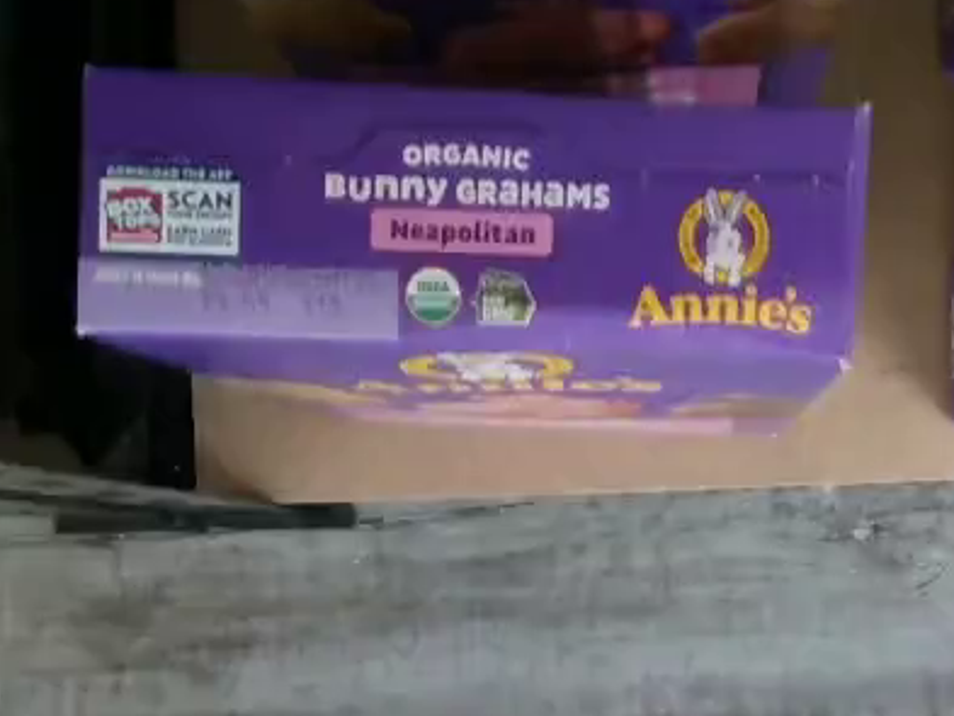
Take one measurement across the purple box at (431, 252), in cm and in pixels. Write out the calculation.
Physical span ≈ 13.5 cm
Endpoints: (83, 235), (859, 275)
Span in the image = √((859 - 83)² + (275 - 235)²) = 777 px
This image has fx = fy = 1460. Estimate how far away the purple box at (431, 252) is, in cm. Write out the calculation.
Depth = focal length · physical span / span in the image = 1460 · 13.5 / 777 = 25.4 cm
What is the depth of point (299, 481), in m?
0.460
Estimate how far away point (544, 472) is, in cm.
45.7
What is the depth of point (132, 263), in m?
0.257
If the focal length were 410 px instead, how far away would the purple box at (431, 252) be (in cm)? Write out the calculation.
Depth = focal length · physical span / span in the image = 410 · 13.5 / 777 = 7.1 cm
